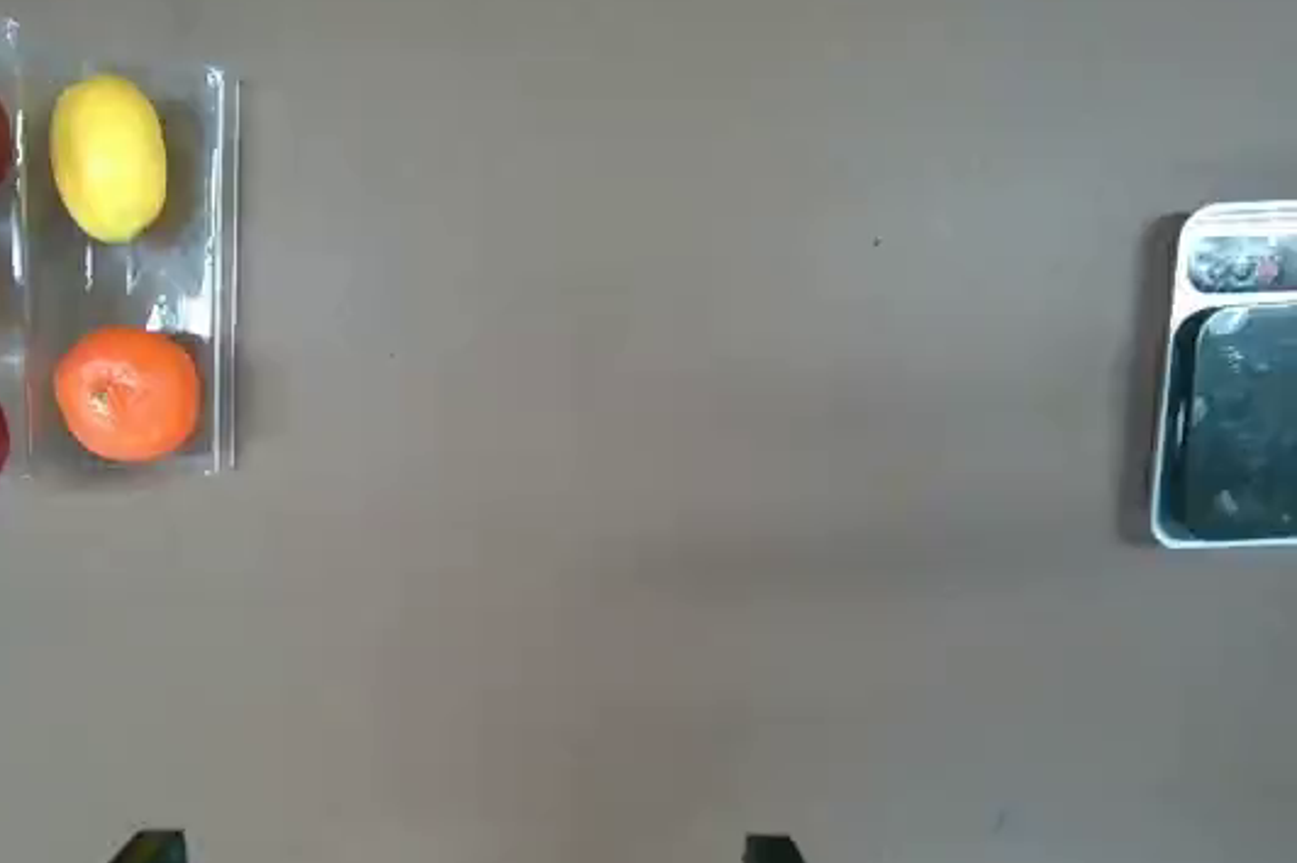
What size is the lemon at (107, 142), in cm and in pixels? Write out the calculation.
Actual size ≈ 8.2 cm
Opposite edges: (102, 74), (115, 241)
Size in pixels = √((115 - 102)² + (241 - 74)²) = 168 px
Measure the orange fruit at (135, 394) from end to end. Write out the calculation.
Actual size ≈ 7.2 cm
Opposite edges: (57, 394), (198, 394)
Size in pixels = 198 - 57 = 141 px
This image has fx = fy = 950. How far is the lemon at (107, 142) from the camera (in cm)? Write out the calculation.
Distance = focal length × actual size / size in pixels = 950 × 8.2 / 168 = 46.4 cm
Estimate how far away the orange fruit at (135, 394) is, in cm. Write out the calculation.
Distance = focal length × actual size / size in pixels = 950 × 7.2 / 141 = 48.5 cm
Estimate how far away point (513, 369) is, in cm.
57.0
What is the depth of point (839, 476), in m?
0.584
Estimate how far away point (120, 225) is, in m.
0.496
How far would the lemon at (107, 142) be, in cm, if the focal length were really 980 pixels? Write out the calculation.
Distance = focal length × actual size / size in pixels = 980 × 8.2 / 168 = 47.8 cm
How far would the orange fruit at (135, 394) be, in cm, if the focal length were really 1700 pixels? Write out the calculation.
Distance = focal length × actual size / size in pixels = 1700 × 7.2 / 141 = 86.8 cm
